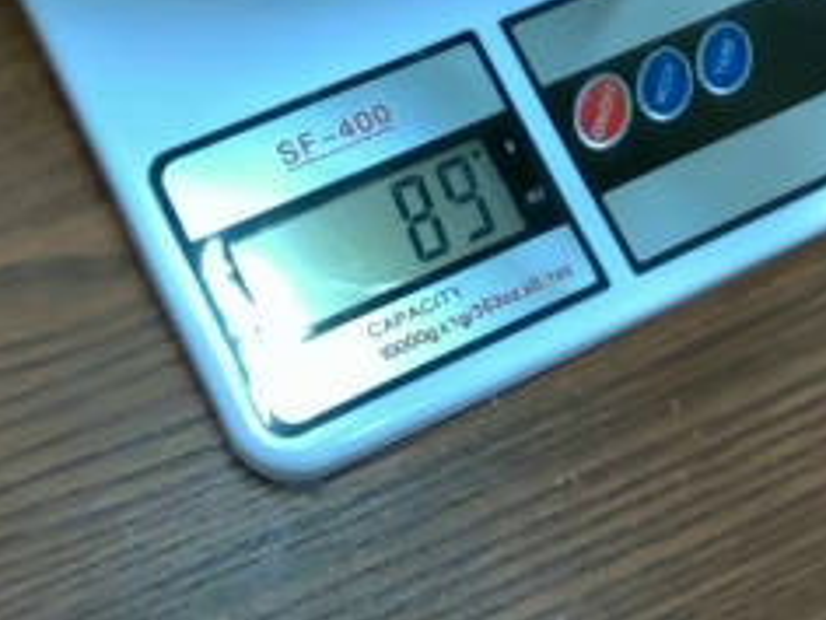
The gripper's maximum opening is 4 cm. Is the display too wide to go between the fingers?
no
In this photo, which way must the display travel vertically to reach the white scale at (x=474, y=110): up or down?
up
